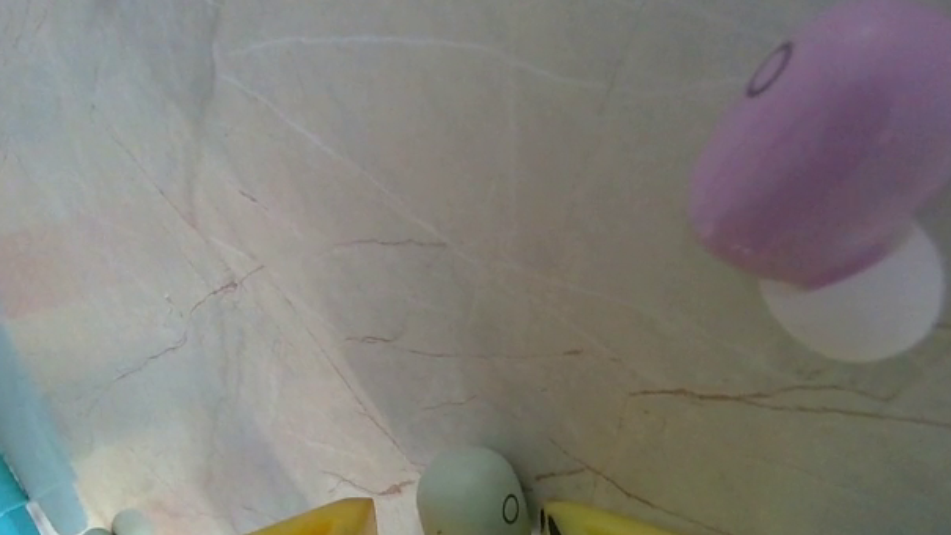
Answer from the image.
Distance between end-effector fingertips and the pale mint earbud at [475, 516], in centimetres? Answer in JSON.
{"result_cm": 0.8}
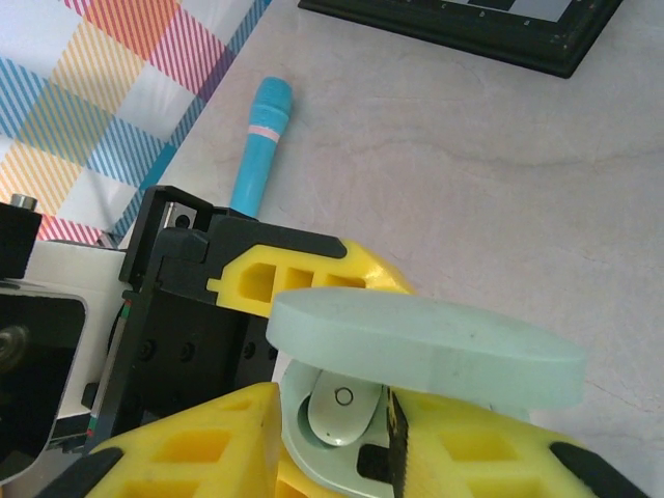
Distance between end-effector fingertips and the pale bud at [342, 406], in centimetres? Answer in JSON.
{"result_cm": 0.4}
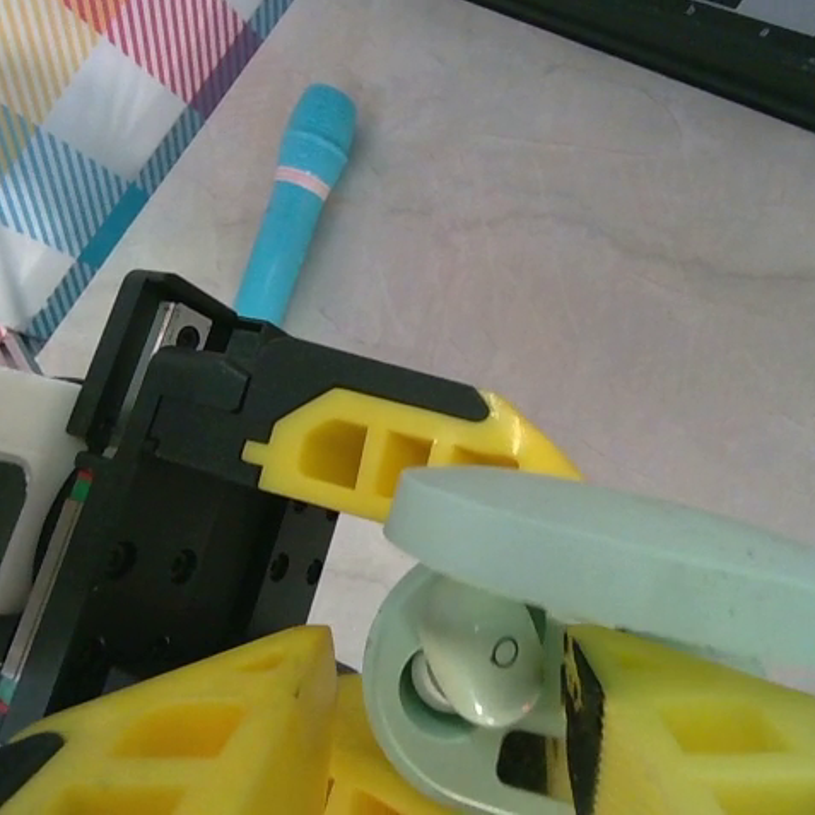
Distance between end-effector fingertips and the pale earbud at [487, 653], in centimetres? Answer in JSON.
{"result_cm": 0.6}
